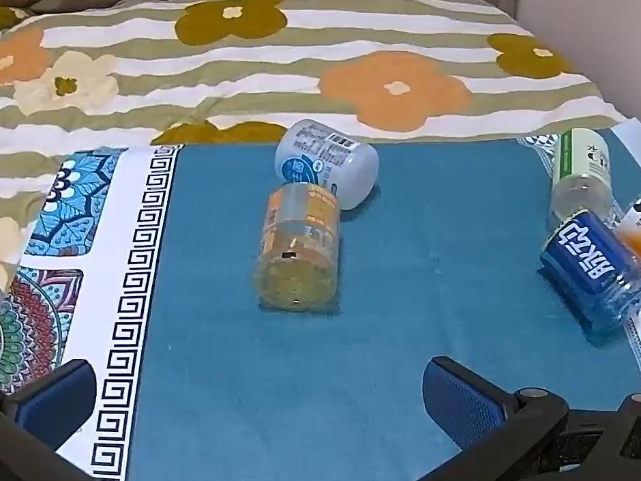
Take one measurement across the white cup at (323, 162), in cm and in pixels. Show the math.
Actual size ≈ 9.1 cm
Edges: (280, 141), (374, 187)
Size in the image = sqrt((374 - 280)^2 + (187 - 141)^2) = 105 px
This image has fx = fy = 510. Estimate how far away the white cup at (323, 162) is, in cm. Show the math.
Distance = focal length * actual size / size in the image = 510 * 9.1 / 105 = 44.2 cm
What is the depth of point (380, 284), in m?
0.390
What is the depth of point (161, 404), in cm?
33.2
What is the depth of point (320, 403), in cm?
32.7
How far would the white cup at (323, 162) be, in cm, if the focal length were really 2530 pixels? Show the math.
Distance = focal length * actual size / size in the image = 2530 * 9.1 / 105 = 219.3 cm
